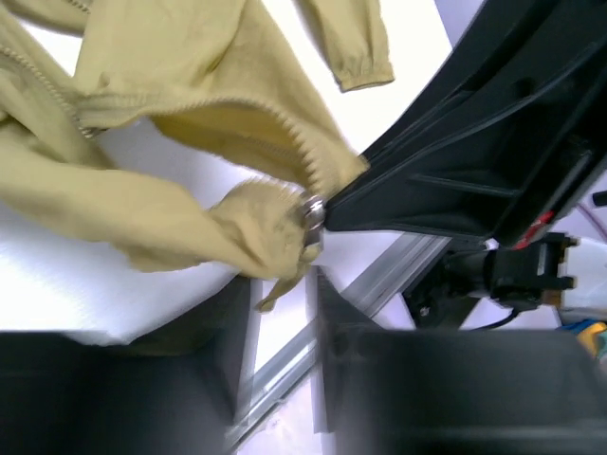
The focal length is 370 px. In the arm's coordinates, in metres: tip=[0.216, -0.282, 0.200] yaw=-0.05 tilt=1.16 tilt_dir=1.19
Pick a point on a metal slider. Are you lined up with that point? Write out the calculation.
Metal slider: pixel (312, 213)
Spot straight below the gripper: (282, 272)
Gap right in the image ≈ 0.003 m
Gap up in the image ≈ 0.022 m
Image right, in the arm's axes = (cos(yaw), sin(yaw)) = (cos(-0.05), sin(-0.05)) = (0.999, -0.050)
Image up, in the arm's axes = (-sin(yaw), cos(yaw)) = (0.050, 0.999)
Move = gap right × image right + gap up × image up = 0.003 × (0.999, -0.050) + 0.022 × (0.050, 0.999) = (0.004, 0.022) m
Target = tip + move = (0.216, -0.282) + (0.004, 0.022) = (0.220, -0.260) m
Length of the move = √(0.004² + 0.022²) = 0.022 m
Lined up (within 0.02 m)? 0.022 ≥ 0.02, so no
